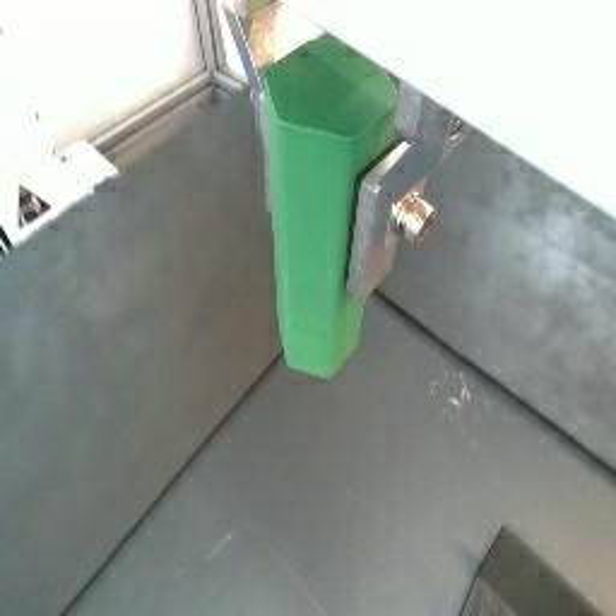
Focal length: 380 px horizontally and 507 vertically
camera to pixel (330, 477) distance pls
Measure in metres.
0.367 metres
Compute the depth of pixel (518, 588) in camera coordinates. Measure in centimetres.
29.9 centimetres
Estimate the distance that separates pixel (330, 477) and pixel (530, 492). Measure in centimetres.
18.9 centimetres
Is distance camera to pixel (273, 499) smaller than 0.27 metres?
Nope
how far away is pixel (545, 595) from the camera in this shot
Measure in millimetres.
289 millimetres
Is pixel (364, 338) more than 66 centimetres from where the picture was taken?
Nope
